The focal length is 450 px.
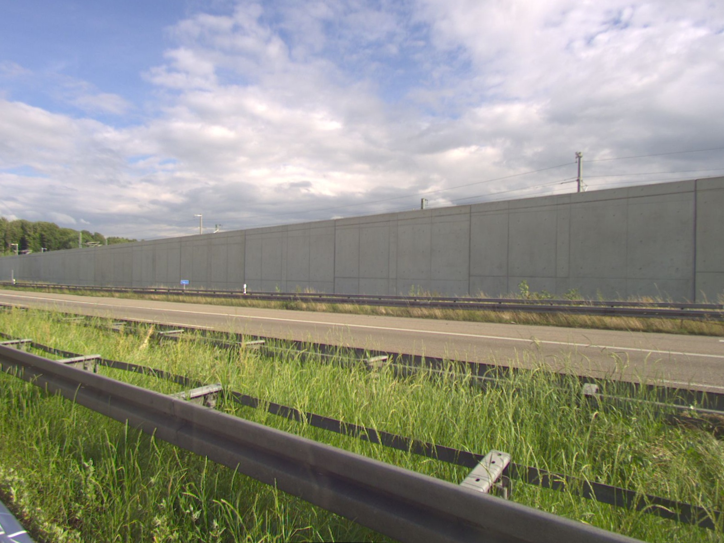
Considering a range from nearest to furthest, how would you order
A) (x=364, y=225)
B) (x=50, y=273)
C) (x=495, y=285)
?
1. (x=495, y=285)
2. (x=364, y=225)
3. (x=50, y=273)

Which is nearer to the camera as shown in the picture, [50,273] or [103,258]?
[103,258]

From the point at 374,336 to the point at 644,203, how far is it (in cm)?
1546

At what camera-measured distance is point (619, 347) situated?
11.2 metres

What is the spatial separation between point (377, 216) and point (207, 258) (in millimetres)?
19125

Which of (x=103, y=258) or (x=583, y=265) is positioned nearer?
(x=583, y=265)

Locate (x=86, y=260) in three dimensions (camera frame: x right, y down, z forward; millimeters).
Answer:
(-35752, -1375, 56828)

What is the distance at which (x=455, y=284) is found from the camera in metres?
26.2

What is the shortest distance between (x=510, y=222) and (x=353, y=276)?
10.9m

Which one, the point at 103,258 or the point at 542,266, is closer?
the point at 542,266

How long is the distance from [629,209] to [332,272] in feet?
58.9

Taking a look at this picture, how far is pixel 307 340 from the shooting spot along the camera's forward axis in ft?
38.7

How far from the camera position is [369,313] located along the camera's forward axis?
21984mm

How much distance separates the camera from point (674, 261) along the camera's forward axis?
2025 cm

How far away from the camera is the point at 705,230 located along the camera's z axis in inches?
773

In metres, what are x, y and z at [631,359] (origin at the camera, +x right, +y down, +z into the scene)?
(5.32, 1.69, 9.24)

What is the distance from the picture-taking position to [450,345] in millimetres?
11231

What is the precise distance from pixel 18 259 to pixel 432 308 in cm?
8201

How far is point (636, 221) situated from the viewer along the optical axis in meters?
21.0

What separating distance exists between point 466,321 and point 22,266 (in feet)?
268

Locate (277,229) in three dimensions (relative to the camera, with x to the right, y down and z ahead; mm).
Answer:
(-6696, -3225, 35296)

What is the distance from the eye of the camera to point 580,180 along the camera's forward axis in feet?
138

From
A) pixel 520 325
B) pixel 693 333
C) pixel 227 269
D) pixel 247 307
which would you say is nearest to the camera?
pixel 693 333
